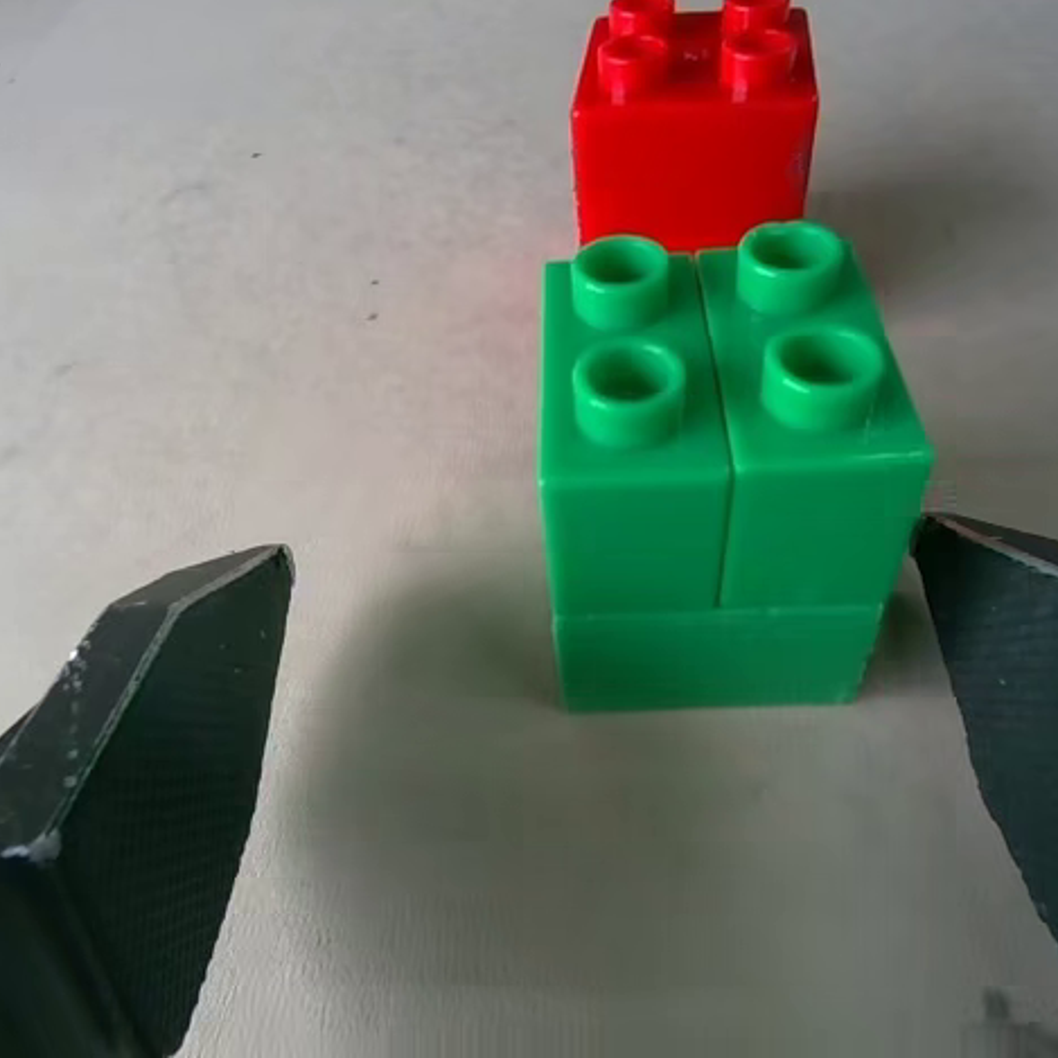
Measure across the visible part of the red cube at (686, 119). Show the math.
Actual size ≈ 3.2 cm
Edge pixels: (571, 124), (817, 114)
Size in pixels = √((817 − 571)² + (124 − 114)²) = 246 px
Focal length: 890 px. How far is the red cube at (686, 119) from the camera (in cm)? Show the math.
Distance = focal length × actual size / size in pixels = 890 × 3.2 / 246 = 11.6 cm
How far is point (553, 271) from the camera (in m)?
0.10
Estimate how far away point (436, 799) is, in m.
0.10
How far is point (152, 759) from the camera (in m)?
0.07
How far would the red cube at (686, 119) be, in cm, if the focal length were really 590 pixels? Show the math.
Distance = focal length × actual size / size in pixels = 590 × 3.2 / 246 = 7.7 cm
